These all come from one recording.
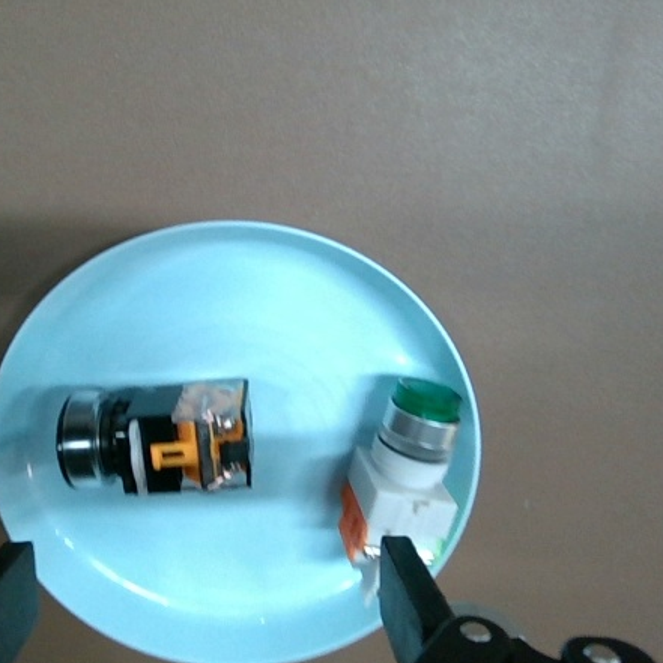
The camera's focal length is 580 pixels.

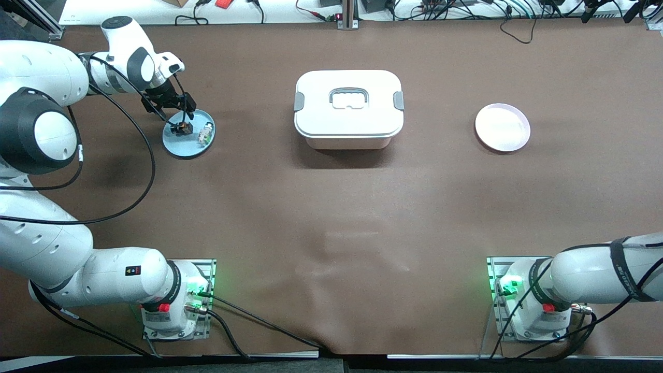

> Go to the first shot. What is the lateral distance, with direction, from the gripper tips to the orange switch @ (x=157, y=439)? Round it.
0.02 meters to the left.
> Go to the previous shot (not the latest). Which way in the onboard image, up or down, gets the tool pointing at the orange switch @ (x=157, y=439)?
Up.
